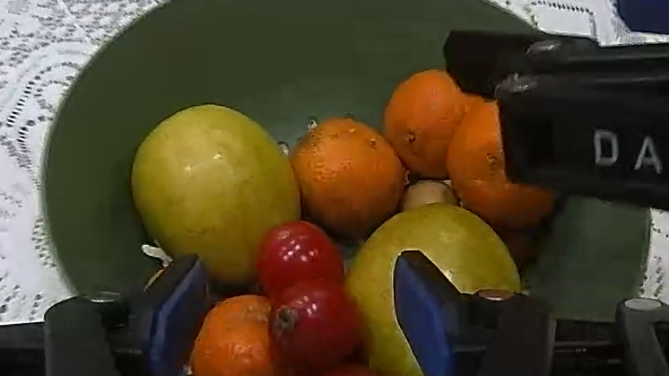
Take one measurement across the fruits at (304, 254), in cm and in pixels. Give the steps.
Real size ≈ 2.7 cm
Edge pixels: (256, 263), (338, 249)
Size in the image = sqrt((338 - 256)^2 + (263 - 249)^2) = 83 px
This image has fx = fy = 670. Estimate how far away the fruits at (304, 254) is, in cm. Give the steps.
Depth = focal length * real size / size in the image = 670 * 2.7 / 83 = 21.8 cm
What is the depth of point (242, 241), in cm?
22.4
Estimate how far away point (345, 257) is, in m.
0.262
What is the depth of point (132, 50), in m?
0.241
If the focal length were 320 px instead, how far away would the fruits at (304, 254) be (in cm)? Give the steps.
Depth = focal length * real size / size in the image = 320 * 2.7 / 83 = 10.4 cm
